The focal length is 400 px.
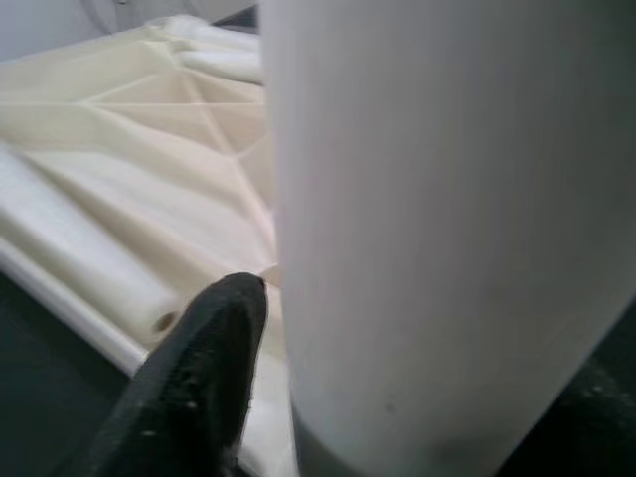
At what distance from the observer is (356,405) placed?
6.1 cm

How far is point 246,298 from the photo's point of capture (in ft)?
0.254

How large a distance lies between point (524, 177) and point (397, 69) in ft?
0.070

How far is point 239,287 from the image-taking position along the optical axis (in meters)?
0.080

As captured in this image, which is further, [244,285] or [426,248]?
[244,285]

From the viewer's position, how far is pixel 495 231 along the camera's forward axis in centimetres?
5.3

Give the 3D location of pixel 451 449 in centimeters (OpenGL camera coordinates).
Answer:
(1.8, -3.1, -5.8)

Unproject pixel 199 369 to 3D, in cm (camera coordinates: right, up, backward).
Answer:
(-2.0, -2.1, -6.3)

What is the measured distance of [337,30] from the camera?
0.053 m

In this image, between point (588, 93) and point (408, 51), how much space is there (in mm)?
22

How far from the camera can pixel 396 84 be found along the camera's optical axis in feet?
0.169

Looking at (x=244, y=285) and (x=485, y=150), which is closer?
(x=485, y=150)

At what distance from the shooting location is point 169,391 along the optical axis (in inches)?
2.35

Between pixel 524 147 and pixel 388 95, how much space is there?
0.018 meters

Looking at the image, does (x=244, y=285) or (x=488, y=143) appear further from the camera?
(x=244, y=285)

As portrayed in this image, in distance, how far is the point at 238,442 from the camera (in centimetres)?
6.9

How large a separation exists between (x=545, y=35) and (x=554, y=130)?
0.011m

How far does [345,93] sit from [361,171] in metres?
0.011

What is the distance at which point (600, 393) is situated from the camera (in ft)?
0.195

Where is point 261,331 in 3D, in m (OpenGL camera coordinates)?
(-0.012, -0.019, -0.081)
